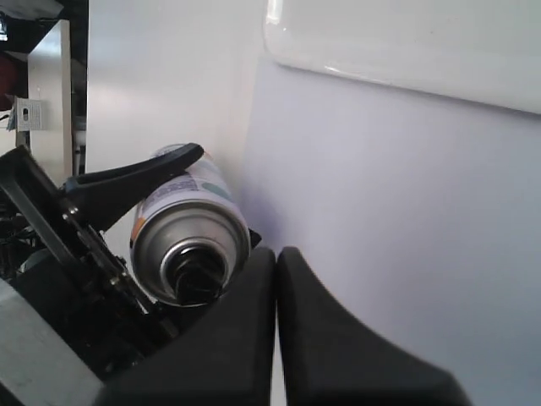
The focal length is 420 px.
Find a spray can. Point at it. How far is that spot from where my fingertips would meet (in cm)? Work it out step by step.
Where the fingertips would meet: at (275, 301), depth ≈ 12.0 cm
Spray can: at (190, 234), depth ≈ 20.1 cm
Ahead = object depth - fingertip depth = 20.1 - 12.0 = 8.1 cm
Right of the fingertips ≈ -4.0 cm
Down from the fingertips ≈ -1.0 cm
Distance = sqrt(ahead^2 + right^2 + down^2) = sqrt(8.1^2 + (-4.0)^2 + (-1.0)^2) = 9.1 cm
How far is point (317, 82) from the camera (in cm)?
25.5
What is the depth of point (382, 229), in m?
0.22
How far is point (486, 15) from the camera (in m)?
0.17
